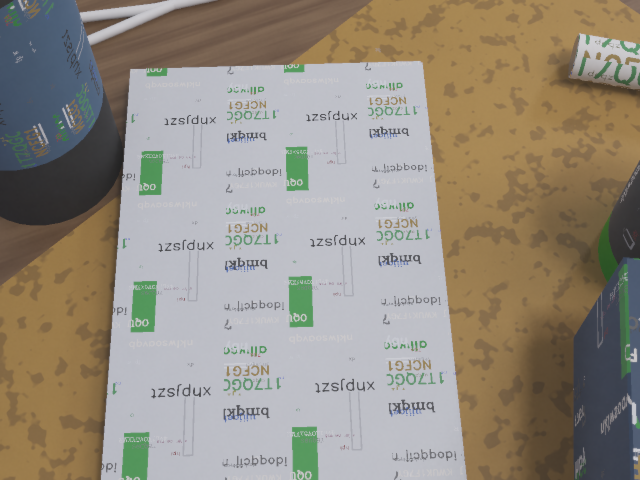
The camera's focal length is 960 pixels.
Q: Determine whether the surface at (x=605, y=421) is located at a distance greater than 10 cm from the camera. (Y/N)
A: Y
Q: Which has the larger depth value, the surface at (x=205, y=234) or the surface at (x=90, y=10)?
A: The surface at (x=90, y=10) is deeper.
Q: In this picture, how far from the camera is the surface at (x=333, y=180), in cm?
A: About 36.3 cm.
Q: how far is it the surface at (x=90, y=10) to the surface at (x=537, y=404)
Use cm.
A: About 25.1 cm.
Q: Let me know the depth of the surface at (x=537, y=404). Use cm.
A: 33.5 cm, roughly.
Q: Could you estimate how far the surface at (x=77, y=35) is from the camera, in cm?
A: Estimated at 31.1 cm.
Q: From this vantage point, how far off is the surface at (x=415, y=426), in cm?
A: 31.8 cm or so.
